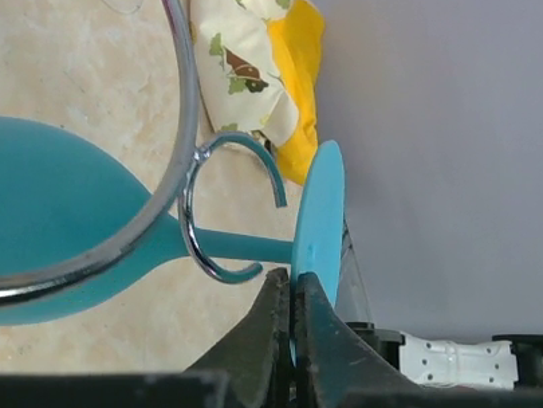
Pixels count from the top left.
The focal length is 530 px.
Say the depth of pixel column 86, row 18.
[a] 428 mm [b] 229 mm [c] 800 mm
a
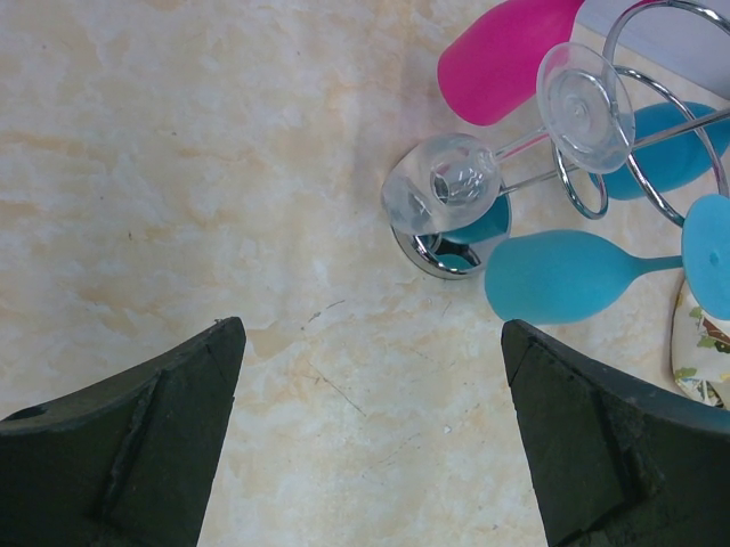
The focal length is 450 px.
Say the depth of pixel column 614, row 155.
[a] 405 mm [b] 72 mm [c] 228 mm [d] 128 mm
c
